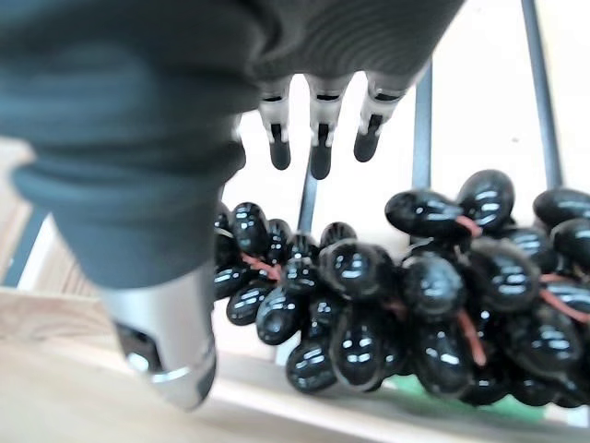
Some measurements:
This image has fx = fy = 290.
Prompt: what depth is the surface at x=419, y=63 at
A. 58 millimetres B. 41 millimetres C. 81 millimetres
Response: C. 81 millimetres

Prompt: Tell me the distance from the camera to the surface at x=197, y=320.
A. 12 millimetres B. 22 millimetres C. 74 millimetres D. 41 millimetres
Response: C. 74 millimetres

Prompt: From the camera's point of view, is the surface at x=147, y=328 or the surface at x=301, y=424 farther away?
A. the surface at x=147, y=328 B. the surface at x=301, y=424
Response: B. the surface at x=301, y=424

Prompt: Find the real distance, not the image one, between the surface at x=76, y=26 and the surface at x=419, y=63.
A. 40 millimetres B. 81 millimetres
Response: B. 81 millimetres

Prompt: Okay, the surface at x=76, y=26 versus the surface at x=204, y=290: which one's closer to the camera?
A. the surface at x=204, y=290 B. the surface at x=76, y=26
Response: B. the surface at x=76, y=26

